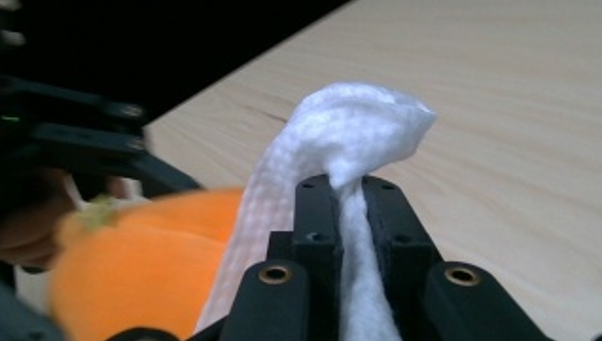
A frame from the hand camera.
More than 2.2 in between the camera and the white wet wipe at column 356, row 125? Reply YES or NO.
YES
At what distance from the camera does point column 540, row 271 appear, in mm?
Roughly 190 mm from the viewpoint.
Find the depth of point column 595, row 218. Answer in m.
I'd say 0.202 m.
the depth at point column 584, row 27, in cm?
Roughly 34.9 cm from the viewpoint.
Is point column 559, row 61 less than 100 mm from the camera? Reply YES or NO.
NO
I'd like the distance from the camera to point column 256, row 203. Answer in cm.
Roughly 12.0 cm from the viewpoint.
